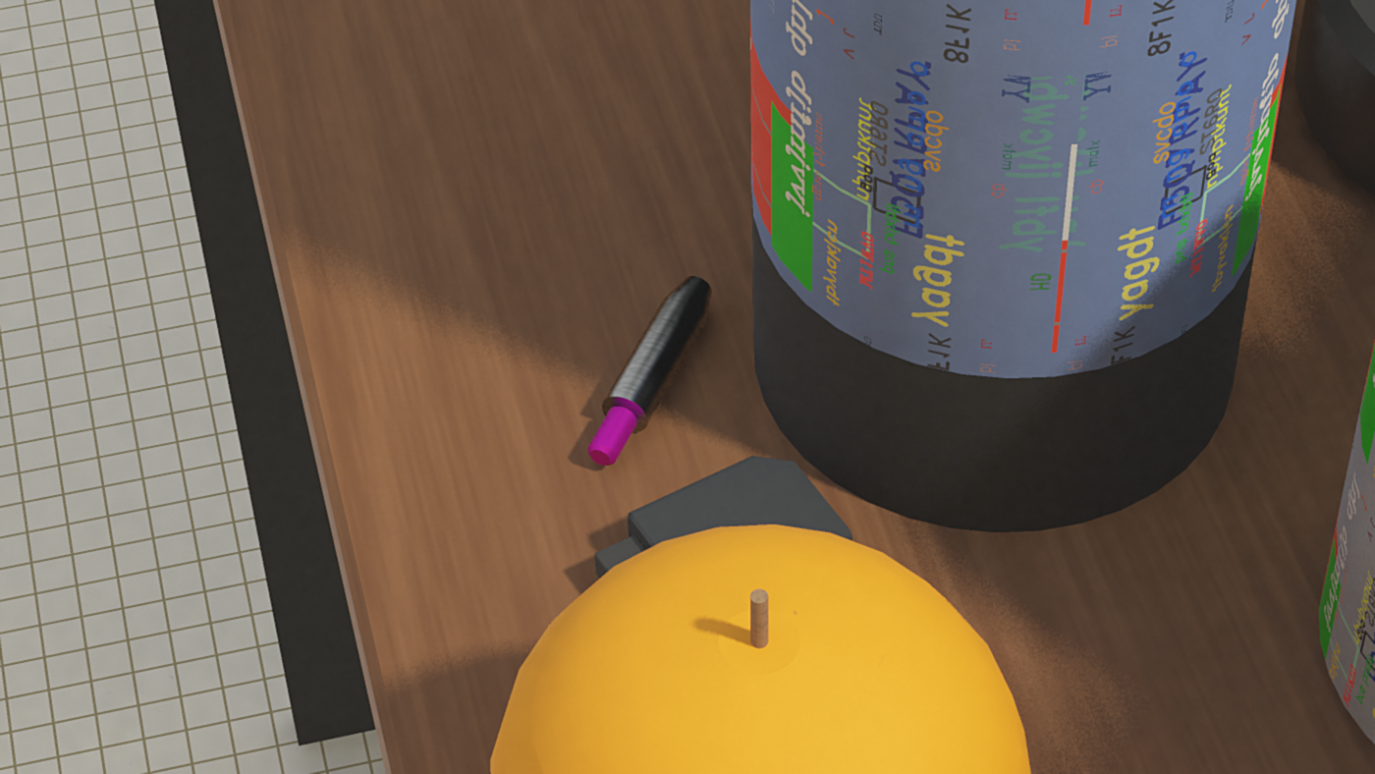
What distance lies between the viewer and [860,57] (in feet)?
1.55

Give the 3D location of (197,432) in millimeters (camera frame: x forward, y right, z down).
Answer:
(1734, -273, 25)

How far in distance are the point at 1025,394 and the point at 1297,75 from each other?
12.9 centimetres

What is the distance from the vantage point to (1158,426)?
532mm

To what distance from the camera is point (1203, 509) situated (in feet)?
1.78

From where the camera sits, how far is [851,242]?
503 millimetres

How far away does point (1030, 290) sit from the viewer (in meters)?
0.50

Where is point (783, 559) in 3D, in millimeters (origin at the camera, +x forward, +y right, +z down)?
(446, 14, 25)

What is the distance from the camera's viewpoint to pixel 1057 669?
0.52m

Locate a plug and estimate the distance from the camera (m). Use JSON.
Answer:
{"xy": [651, 367], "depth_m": 0.557}

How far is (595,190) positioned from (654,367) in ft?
0.19

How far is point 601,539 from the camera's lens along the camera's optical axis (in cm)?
54.2

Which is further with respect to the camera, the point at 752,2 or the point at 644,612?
the point at 752,2

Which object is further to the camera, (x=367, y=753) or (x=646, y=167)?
(x=367, y=753)

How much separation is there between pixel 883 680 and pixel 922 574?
104mm

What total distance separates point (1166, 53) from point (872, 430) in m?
0.10

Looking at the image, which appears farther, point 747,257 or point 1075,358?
point 747,257

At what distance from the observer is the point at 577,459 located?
55.4 centimetres
